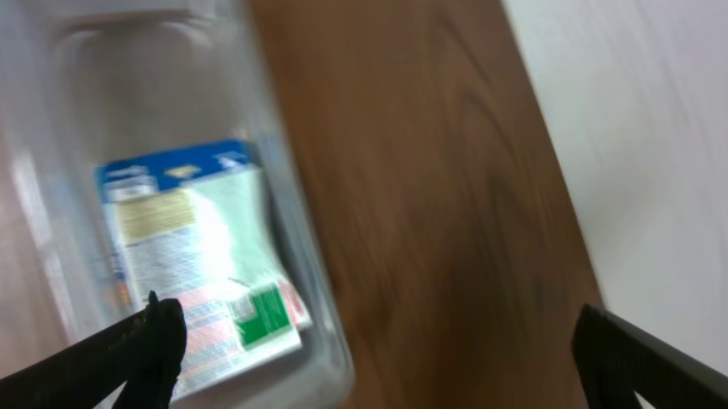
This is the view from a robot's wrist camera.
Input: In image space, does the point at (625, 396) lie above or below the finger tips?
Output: below
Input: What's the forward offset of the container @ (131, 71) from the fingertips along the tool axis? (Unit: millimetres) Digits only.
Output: 247
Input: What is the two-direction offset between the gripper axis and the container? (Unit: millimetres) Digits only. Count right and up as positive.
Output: -198, 28
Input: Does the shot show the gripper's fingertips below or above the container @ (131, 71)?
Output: below
